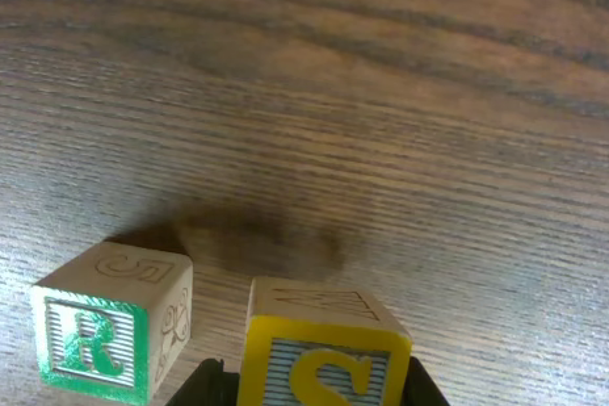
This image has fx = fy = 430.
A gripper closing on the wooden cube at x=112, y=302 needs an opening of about 0.043 metres.
